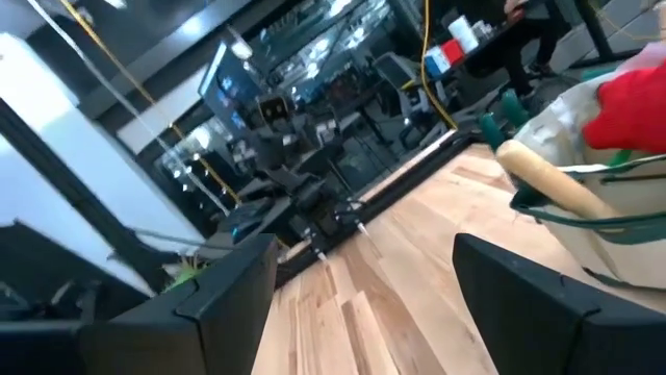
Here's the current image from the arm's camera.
Q: Let me know the depth of the surface at (500, 174). In inches, please. Leave out the unit.
A: 22.5
Q: Let me know the depth of the bag at (618, 205). In inches, please. Leave out the unit.
A: 8.5
Q: Let me know the depth of the surface at (287, 101). In inches, please. Leave out the unit.
A: 22.2
Q: Let me know the depth of the surface at (143, 107). In inches, please. Leave out the unit.
A: 152.2
Q: Let me know the depth of the surface at (306, 209). In inches, please. Leave out the unit.
A: 28.7
Q: Let me know the depth of the surface at (285, 319). In inches, please. Leave out the unit.
A: 24.3
